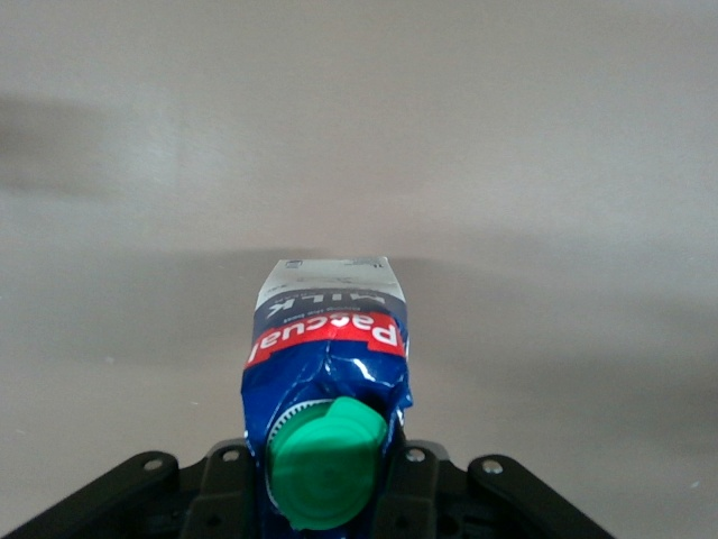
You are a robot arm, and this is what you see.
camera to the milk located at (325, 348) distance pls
~12.5 centimeters.

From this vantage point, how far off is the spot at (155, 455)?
~11.5 centimeters.

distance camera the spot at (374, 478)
~11.5 centimeters.

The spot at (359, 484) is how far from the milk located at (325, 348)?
~3.7 centimeters.

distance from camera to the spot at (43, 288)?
~37.9 centimeters.

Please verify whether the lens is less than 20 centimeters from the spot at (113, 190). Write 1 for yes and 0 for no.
0

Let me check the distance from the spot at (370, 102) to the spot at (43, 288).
~32.8 centimeters.

